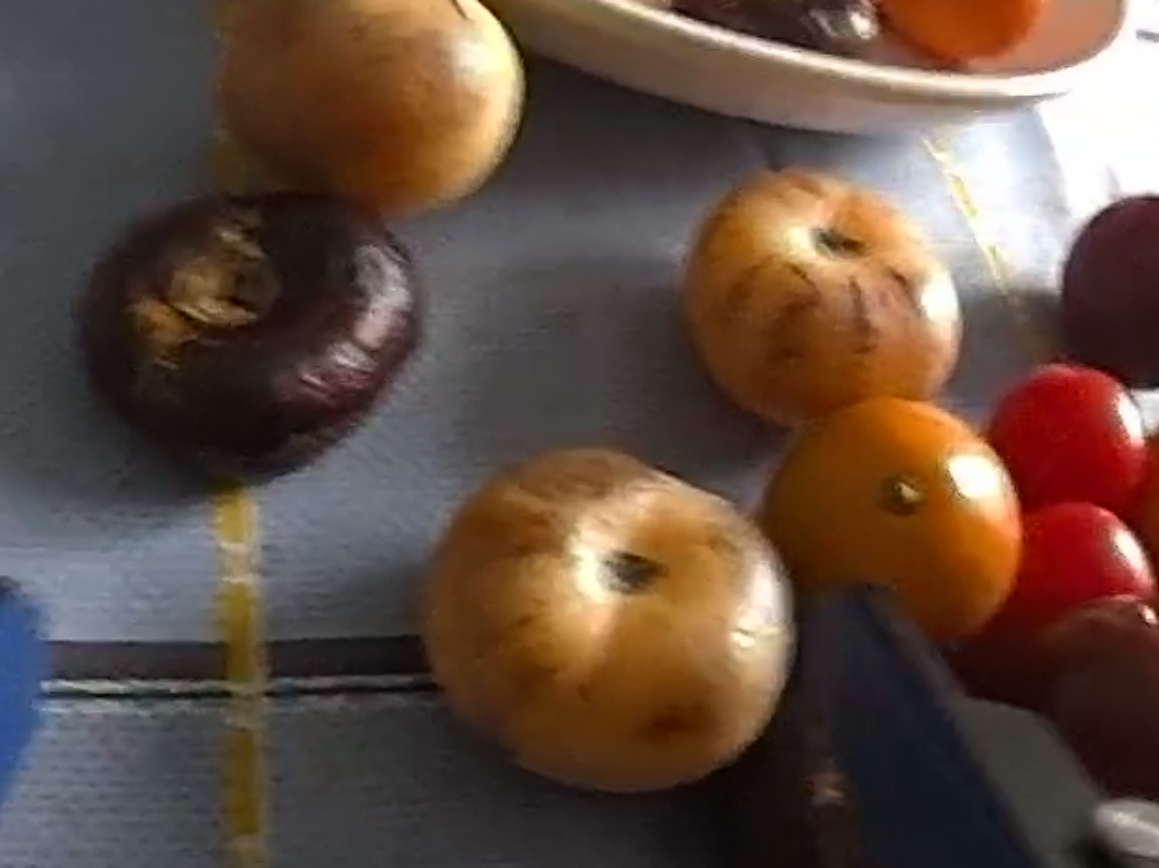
To make the tan round fruit at (610, 612)'s bounding box enclose the flat dark purple fruit at (246, 323) as well, do you extend it on the left or right side?
=> left
To swap the tan round fruit at (610, 612) and the flat dark purple fruit at (246, 323), which way should someone at the camera slide the tan round fruit at (610, 612), right or left?
=> left
